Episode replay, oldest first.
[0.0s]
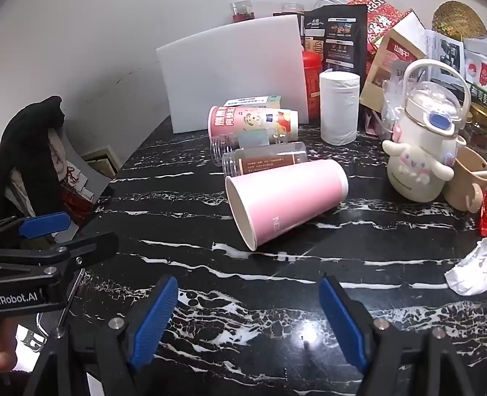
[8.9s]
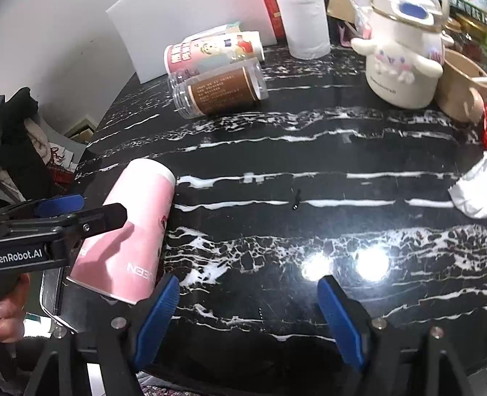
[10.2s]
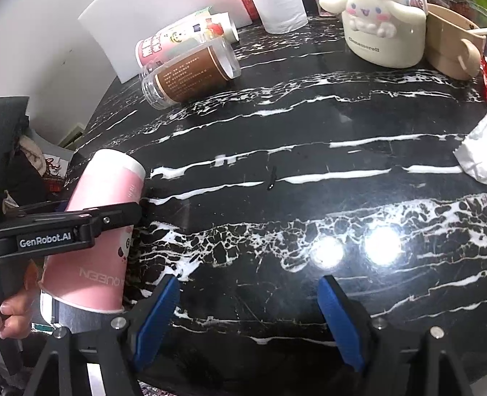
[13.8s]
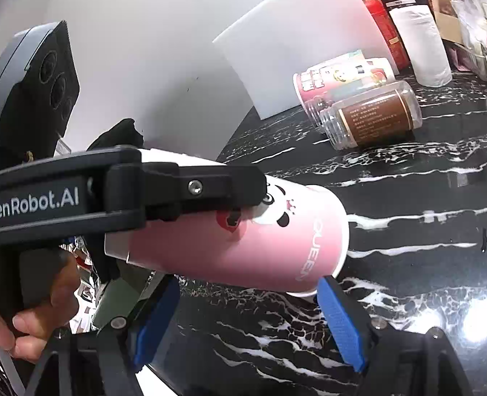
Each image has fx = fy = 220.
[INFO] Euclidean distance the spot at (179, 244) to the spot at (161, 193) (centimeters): 4.0
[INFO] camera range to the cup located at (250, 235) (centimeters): 10.6
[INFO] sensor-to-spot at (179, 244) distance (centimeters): 9.7
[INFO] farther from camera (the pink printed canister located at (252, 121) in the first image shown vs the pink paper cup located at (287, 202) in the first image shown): pink printed canister
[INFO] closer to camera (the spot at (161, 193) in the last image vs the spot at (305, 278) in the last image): spot at (161, 193) in the last image
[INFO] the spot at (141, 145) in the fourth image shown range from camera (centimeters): 96.6
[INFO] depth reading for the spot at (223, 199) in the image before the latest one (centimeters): 18.7
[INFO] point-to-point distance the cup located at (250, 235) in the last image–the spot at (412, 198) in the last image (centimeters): 16.2
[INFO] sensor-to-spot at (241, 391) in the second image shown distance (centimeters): 13.4
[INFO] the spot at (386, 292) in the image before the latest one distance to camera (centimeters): 11.1
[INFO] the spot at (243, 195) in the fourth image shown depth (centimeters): 9.8
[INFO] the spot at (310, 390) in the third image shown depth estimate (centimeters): 10.0
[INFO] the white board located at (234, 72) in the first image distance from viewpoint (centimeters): 43.9
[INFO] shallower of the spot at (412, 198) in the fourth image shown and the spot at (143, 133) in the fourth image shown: spot at (412, 198) in the fourth image shown
